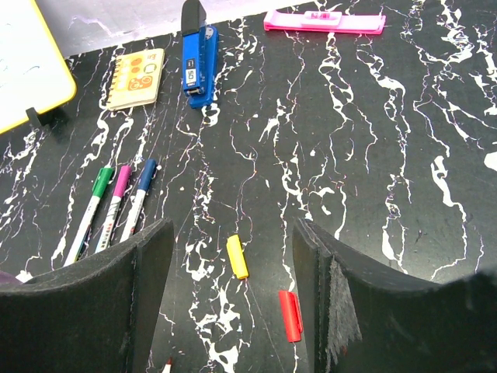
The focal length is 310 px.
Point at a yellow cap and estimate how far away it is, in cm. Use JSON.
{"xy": [234, 245], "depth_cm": 30.1}
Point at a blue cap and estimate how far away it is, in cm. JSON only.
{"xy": [151, 163], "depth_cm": 37.6}
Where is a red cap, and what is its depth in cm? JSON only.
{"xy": [290, 308], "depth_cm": 26.3}
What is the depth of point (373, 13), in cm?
39.7
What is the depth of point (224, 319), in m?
0.284
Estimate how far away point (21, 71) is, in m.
0.451
